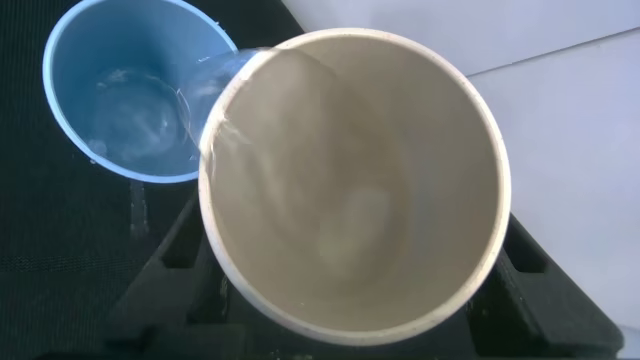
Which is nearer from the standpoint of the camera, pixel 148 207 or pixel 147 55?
pixel 147 55

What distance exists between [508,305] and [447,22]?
0.804ft

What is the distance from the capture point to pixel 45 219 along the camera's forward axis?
0.187 metres

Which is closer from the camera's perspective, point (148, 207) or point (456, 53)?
point (148, 207)

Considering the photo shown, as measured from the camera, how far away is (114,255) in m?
0.208

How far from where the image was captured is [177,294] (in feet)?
0.229

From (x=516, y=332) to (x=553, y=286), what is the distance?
14 millimetres

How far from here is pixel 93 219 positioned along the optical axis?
202 millimetres

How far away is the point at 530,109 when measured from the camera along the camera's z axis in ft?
0.884

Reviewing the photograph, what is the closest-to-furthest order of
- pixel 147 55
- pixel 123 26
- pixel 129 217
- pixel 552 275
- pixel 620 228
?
1. pixel 552 275
2. pixel 123 26
3. pixel 147 55
4. pixel 129 217
5. pixel 620 228

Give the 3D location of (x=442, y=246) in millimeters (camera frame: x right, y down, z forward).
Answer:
(35, 18, 92)

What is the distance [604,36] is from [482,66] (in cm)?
7.5

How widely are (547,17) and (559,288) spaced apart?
22.6 cm

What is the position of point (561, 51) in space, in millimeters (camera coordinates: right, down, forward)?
(173, -94, 228)

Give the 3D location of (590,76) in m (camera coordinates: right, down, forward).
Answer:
(0.196, -0.077, 0.231)

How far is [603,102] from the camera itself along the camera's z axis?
239 mm

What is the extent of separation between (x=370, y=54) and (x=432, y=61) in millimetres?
17

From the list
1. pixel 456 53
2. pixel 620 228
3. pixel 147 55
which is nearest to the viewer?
pixel 147 55

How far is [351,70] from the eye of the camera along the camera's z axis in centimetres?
9.6

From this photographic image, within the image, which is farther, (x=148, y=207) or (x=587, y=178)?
(x=587, y=178)

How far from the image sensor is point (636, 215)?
0.290 metres

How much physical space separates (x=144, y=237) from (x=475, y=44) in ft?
0.935

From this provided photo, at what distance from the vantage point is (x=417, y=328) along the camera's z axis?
6.6 centimetres
